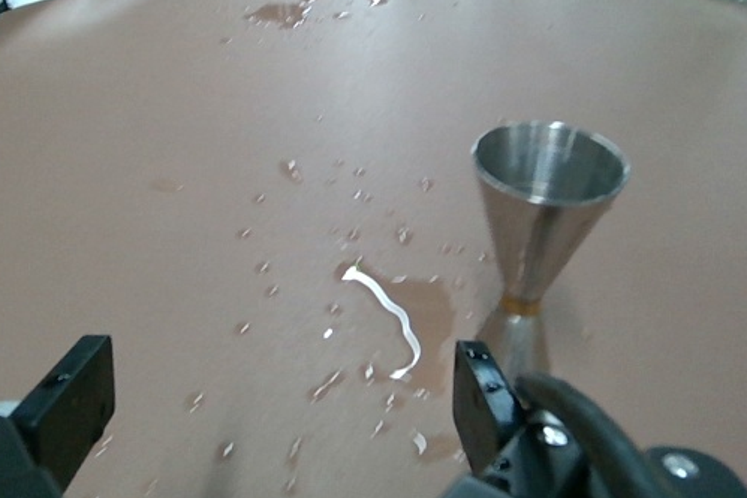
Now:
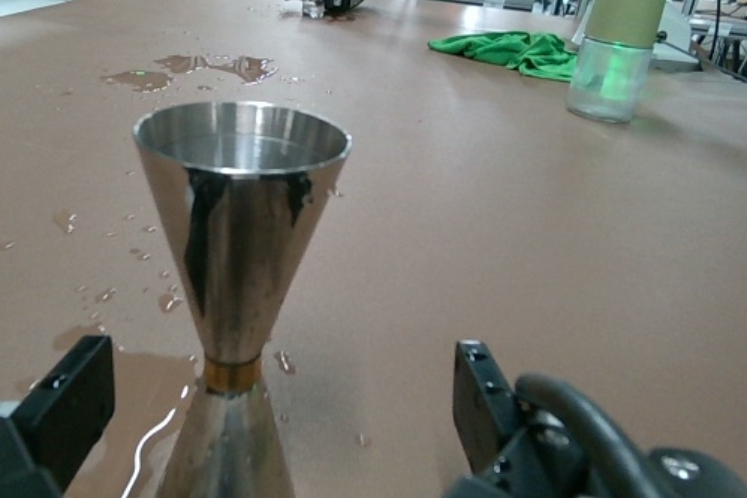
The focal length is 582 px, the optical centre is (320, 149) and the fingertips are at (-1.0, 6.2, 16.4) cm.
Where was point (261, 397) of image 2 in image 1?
[542, 318]
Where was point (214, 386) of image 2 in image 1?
[511, 313]
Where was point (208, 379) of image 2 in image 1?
[505, 308]
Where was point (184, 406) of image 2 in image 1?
[471, 318]
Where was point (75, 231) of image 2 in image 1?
[303, 179]
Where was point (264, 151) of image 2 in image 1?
[552, 162]
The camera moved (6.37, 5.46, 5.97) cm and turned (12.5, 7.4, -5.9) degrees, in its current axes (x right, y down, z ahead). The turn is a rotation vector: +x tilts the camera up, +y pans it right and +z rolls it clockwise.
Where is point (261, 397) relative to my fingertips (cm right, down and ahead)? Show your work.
In image 1: (542, 318)
Lens distortion: small
Corrected for the turn = (542, 318) rotated by (-12.5, -7.4, 5.9) degrees = (450, 477)
Parallax in x = 450 - 261 = 189 px
Pixels from centre = 450 - 320 = 130 px
Depth = (focal length · move right - pixels from centre · move ahead) / parallax = (582 · 6.37 - 130 · 5.97) / 189 = (3707.34 - 776.1) / 189 = 2931.24 / 189 = 15.5 cm
Right of the camera = (x - centre x) · depth / focal length = (261 - 320) · 15.5 / 582 = -1.6 cm
Down from the camera = (y - centre y) · depth / focal length = (397 - 149) · 15.5 / 582 = 6.6 cm
From the fingertips = (right, down, depth) - fingertips = (-1.6, 6.6, 15.5) - (-1.0, 6.2, 16.4) = (-0.6, 0.4, -0.9) cm
If I closed now, would that point be between the fingertips? yes
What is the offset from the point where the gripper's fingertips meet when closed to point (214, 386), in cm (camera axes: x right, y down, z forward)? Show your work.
In image 1: (511, 313)
Lens distortion: small
Corrected for the turn = (511, 313) rotated by (-12.5, -7.4, 5.9) degrees = (419, 470)
Parallax in x = 419 - 214 = 205 px
Pixels from centre = 419 - 320 = 99 px
Depth = (focal length · move right - pixels from centre · move ahead) / parallax = (582 · 6.37 - 99 · 5.97) / 205 = (3707.34 - 591.03) / 205 = 3116.31 / 205 = 15.2 cm
Right of the camera = (x - centre x) · depth / focal length = (214 - 320) · 15.2 / 582 = -2.8 cm
Down from the camera = (y - centre y) · depth / focal length = (386 - 149) · 15.2 / 582 = 6.2 cm
From the fingertips = (right, down, depth) - fingertips = (-2.8, 6.2, 15.2) - (-1.0, 6.2, 16.4) = (-1.8, 0.0, -1.2) cm
If I closed now, would that point be between the fingertips? yes
